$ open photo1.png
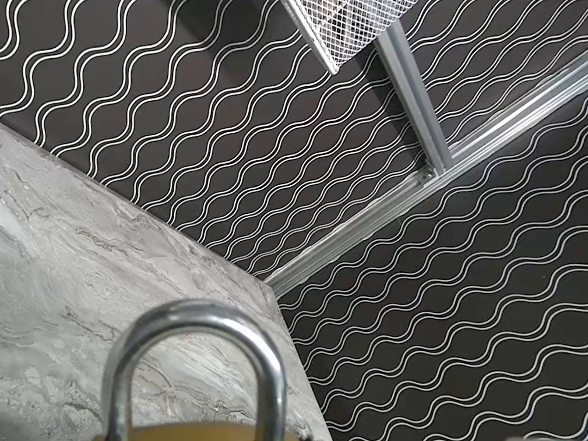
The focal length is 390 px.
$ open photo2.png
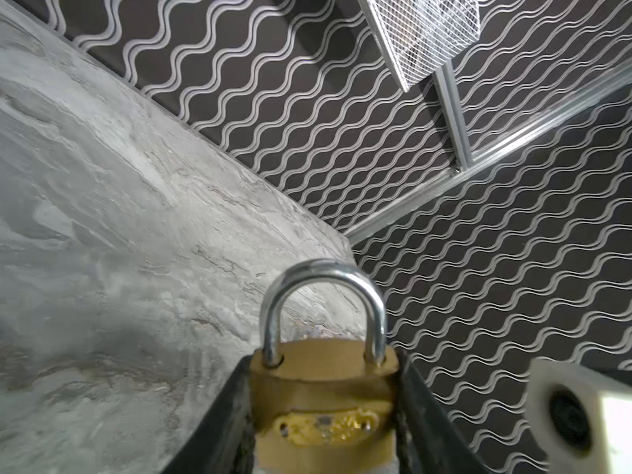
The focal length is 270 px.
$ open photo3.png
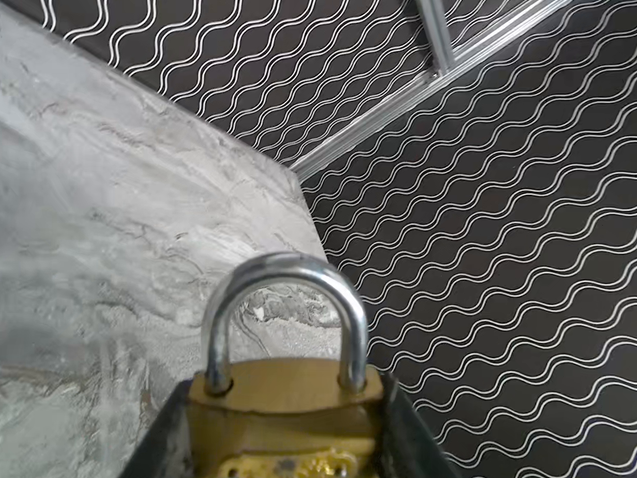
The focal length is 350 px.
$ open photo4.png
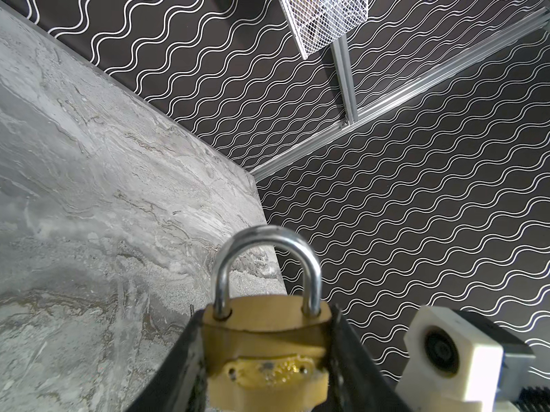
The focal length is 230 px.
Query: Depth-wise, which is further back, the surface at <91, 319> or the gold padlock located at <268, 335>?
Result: the surface at <91, 319>
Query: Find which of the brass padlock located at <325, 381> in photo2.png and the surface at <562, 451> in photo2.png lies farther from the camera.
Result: the surface at <562, 451> in photo2.png
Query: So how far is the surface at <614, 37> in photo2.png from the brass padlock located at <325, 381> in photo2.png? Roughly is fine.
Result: about 0.89 m
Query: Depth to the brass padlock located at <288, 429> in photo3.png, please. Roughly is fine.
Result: about 0.08 m
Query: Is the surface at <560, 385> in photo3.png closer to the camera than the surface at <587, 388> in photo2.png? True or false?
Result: false
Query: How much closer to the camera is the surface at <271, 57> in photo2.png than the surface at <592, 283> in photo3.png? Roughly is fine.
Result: 0.18 m
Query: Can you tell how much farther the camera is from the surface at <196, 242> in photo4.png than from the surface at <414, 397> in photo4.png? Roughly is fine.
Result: about 0.29 m
